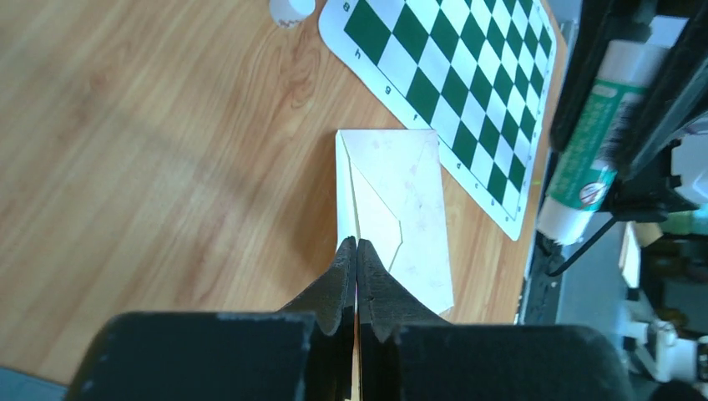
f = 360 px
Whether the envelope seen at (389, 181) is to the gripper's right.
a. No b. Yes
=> b
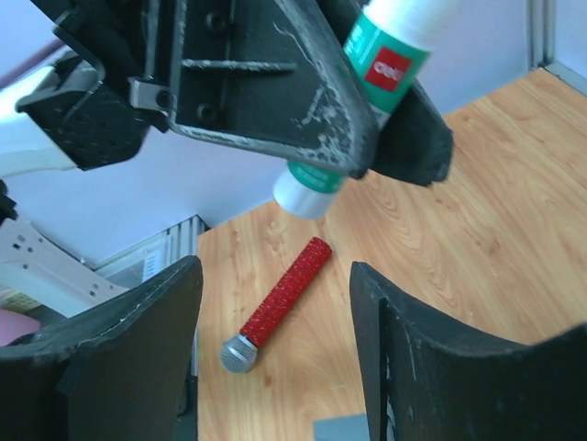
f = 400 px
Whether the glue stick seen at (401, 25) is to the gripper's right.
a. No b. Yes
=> b
